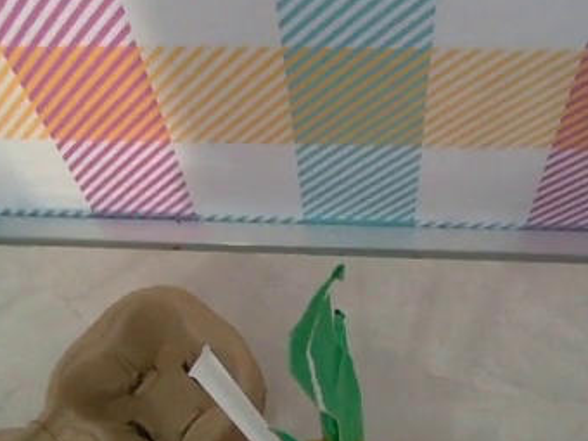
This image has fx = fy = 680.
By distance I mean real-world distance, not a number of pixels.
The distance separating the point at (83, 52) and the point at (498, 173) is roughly 0.290 m.
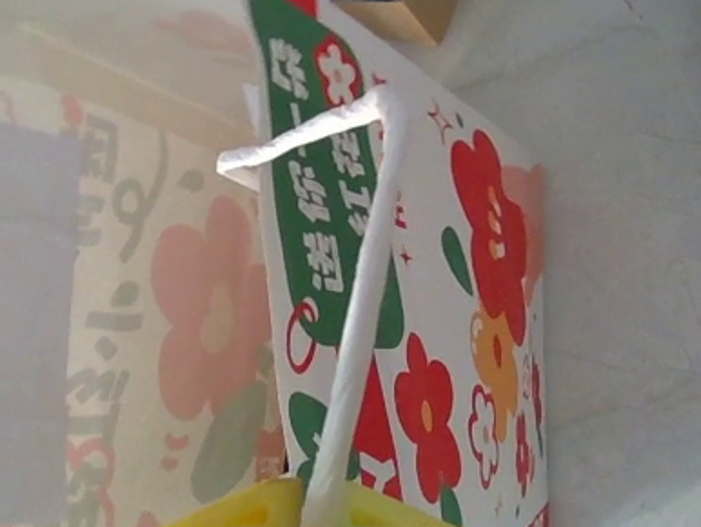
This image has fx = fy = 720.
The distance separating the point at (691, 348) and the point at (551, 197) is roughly 0.103 m.
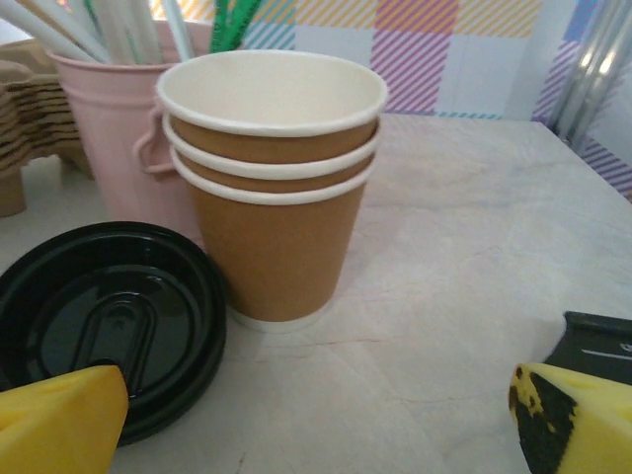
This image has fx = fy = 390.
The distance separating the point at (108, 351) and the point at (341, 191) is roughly 0.115 m.
